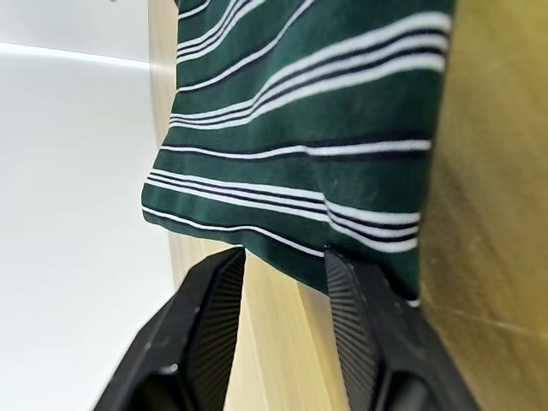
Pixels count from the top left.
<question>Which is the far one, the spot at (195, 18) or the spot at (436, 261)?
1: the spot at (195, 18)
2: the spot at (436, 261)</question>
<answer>1</answer>
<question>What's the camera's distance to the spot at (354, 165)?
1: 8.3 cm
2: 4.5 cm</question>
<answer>1</answer>
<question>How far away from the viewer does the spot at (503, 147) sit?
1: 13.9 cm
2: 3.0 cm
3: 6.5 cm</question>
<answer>3</answer>
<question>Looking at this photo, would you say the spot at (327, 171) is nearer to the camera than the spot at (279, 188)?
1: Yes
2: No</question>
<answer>1</answer>
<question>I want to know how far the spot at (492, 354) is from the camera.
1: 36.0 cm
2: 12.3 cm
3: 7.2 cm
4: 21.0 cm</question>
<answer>3</answer>
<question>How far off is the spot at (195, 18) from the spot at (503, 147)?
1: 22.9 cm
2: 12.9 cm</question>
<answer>1</answer>
